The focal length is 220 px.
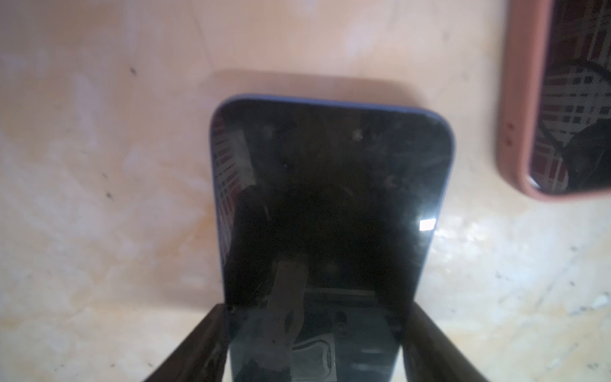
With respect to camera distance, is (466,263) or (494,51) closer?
(494,51)

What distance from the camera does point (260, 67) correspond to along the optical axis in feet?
0.226

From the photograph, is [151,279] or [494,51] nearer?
[494,51]

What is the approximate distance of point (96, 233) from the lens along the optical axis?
9.5 centimetres

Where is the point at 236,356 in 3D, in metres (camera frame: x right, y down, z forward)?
(-0.029, 0.065, 0.095)

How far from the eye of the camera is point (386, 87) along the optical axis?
0.067m

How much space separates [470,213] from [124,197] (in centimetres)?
12.8

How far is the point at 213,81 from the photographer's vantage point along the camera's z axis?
7.2cm

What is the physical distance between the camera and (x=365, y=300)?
0.081 meters

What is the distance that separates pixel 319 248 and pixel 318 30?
0.063 metres

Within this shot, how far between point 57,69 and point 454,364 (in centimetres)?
14.7

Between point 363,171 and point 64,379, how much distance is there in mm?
188

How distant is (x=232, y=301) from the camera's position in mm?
87

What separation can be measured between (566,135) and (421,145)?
0.127ft

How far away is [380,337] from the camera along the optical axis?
85mm

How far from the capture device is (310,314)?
0.085 m

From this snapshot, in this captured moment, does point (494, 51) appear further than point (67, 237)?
No

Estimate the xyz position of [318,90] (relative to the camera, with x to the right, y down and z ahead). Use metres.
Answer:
(0.004, -0.029, 0.069)

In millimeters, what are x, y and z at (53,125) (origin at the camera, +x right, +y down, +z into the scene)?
(-87, -21, 81)

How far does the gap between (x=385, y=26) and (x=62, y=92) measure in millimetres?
105

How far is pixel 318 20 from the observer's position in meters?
0.063
